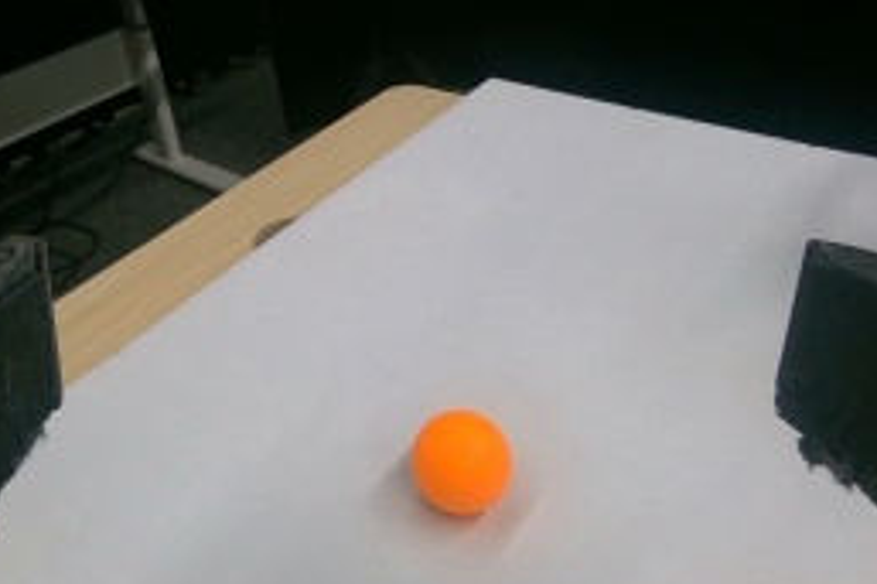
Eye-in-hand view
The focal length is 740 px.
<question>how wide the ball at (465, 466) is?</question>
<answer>Around 4.0 centimeters, I'd say.</answer>
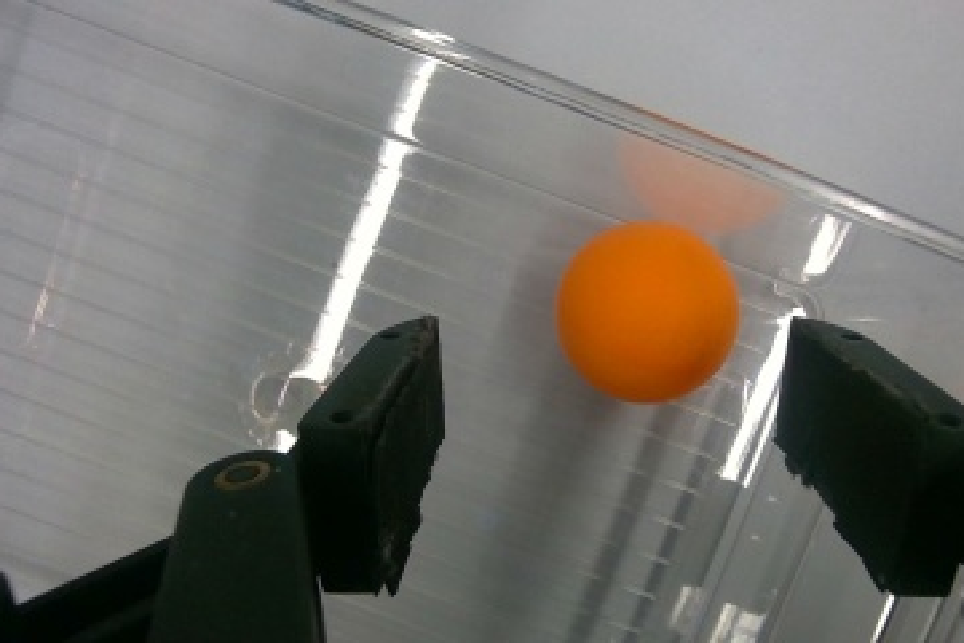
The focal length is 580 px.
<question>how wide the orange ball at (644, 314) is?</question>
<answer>Around 4.0 centimeters, I'd say.</answer>
